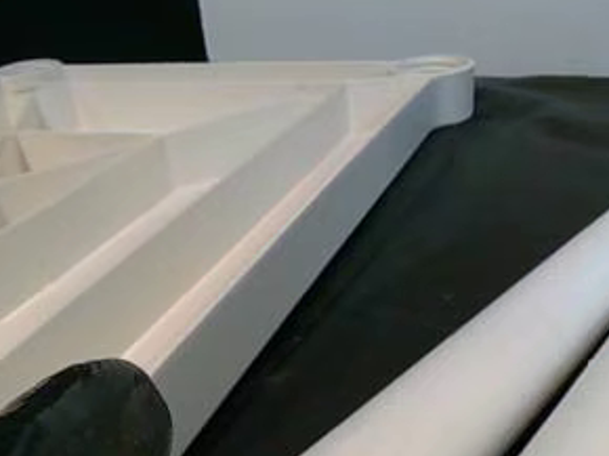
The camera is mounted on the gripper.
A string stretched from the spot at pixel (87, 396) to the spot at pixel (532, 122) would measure 0.430 m.
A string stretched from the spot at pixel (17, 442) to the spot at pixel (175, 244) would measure 0.231 m.
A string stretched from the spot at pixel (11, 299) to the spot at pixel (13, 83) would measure 0.275 m.
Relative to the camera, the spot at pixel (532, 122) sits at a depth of 0.480 m.
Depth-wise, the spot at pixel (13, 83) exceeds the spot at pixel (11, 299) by 0.235 m.
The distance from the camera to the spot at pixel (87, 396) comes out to 0.085 m.
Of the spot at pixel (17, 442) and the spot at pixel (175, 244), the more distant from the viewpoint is the spot at pixel (175, 244).
